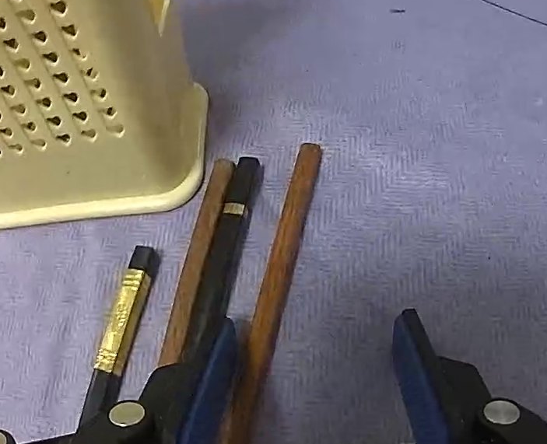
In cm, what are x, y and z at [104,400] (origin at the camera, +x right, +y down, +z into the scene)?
(-4.8, 5.0, 12.2)

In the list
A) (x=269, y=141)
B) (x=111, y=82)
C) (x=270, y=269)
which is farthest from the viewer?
(x=269, y=141)

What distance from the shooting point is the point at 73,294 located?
145 millimetres

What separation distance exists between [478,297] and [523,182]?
47mm

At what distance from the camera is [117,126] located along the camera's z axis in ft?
0.43

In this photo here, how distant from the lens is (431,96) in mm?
172

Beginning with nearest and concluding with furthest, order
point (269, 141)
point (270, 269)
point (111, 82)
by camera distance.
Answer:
point (111, 82)
point (270, 269)
point (269, 141)

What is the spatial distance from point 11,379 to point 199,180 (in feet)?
0.30

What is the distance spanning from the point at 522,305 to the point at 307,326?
62 mm

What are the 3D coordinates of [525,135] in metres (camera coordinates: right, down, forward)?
(0.092, -0.031, 0.156)

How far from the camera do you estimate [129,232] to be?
0.16m

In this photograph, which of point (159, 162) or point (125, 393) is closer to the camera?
point (125, 393)

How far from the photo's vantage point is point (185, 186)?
158 mm

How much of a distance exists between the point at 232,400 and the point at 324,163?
83 millimetres

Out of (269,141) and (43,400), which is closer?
(43,400)

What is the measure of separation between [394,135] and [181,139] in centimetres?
7.4

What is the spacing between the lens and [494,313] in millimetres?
124

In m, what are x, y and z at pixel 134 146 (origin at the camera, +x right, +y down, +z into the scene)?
(-0.042, -0.022, 0.137)

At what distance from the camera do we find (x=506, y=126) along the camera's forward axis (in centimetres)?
15.9

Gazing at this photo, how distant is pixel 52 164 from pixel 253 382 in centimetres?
9.0

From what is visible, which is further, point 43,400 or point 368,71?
point 368,71

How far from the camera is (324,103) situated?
6.93 inches

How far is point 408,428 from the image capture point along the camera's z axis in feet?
0.36
